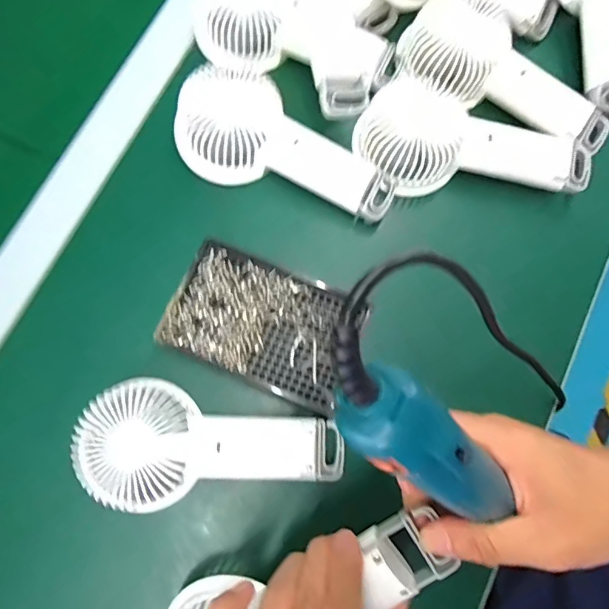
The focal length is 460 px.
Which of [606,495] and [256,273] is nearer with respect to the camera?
[606,495]

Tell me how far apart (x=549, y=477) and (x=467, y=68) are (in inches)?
12.48

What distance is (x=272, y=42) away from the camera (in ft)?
1.297

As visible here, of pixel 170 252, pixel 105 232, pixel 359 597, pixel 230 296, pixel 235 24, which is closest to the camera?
pixel 359 597

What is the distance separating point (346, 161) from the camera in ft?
1.228

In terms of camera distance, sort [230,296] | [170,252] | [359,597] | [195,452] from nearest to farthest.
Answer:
[359,597]
[195,452]
[230,296]
[170,252]

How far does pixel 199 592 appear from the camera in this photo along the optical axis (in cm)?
27.2

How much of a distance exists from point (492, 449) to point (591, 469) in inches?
1.97

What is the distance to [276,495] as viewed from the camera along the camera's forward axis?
0.320 metres

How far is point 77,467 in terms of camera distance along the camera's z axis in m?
0.291

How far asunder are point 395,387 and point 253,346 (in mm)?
186

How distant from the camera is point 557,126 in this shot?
15.75 inches

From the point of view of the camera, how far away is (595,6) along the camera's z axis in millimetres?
409

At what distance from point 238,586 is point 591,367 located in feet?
3.959

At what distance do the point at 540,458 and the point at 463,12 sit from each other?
350 millimetres

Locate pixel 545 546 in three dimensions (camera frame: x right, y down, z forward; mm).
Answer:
(116, 118, 226)

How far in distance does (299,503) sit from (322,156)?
26.4cm

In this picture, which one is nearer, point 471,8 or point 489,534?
point 489,534

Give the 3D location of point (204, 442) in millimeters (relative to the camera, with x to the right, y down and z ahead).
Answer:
(-67, 92, 300)

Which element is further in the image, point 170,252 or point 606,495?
point 170,252

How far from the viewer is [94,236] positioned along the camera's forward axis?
429 millimetres

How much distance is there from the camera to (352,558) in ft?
0.767

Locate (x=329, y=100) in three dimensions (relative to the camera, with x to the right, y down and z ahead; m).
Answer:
(0.018, -0.156, 0.364)
